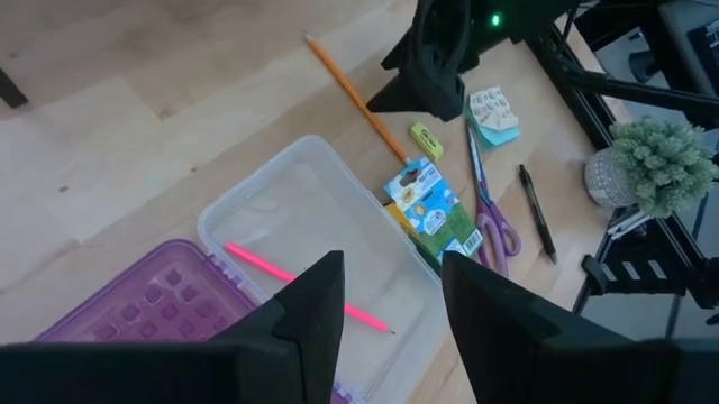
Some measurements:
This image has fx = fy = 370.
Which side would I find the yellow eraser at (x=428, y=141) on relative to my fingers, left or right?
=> right
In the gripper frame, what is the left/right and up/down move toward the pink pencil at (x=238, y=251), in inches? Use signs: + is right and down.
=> [-4.3, 3.1]
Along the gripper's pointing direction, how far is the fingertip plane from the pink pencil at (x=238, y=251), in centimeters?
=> 16.2
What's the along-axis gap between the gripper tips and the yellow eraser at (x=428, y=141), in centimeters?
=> 32.1
